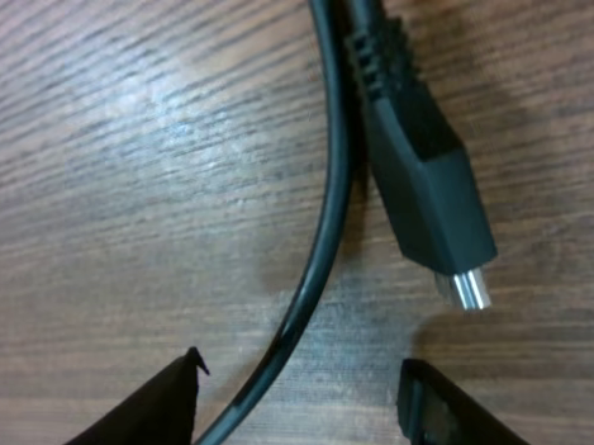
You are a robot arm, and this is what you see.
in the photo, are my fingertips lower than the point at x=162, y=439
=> No
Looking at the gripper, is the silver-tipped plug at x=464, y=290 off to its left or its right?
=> Right
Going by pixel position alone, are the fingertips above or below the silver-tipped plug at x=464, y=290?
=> Below
